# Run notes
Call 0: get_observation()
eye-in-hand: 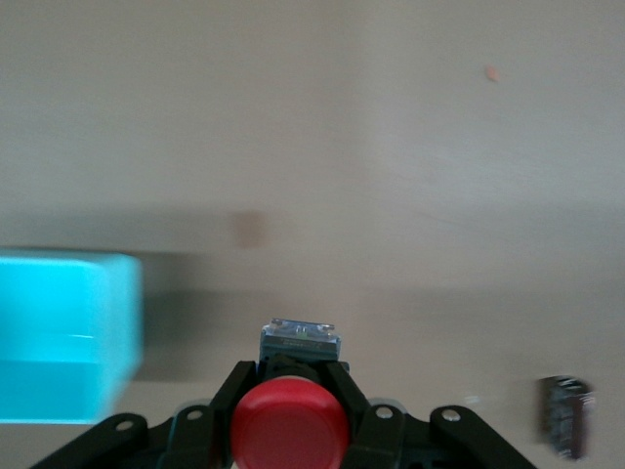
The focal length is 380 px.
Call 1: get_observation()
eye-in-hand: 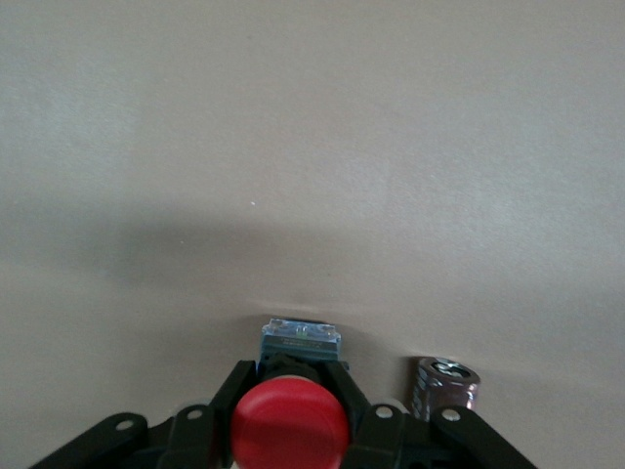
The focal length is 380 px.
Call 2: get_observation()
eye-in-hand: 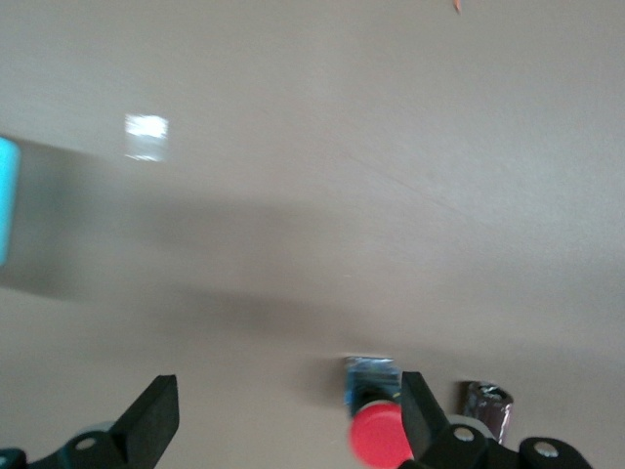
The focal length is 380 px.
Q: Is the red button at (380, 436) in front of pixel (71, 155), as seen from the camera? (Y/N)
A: Y
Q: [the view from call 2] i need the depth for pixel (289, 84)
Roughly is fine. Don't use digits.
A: Twenty-six centimetres
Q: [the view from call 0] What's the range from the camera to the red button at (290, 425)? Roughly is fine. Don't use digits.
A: Twelve centimetres
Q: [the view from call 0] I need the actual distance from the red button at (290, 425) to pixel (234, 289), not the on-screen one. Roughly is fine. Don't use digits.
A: Twenty centimetres
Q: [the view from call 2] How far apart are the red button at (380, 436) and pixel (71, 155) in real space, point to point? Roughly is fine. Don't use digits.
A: Twenty-eight centimetres
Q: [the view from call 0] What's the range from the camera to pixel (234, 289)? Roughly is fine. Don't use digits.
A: Thirty-one centimetres
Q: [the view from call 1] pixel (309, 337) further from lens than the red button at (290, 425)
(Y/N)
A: Y
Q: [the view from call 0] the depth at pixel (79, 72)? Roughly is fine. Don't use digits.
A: Twenty-eight centimetres
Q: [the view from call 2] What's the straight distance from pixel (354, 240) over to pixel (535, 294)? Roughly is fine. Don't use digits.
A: Fourteen centimetres
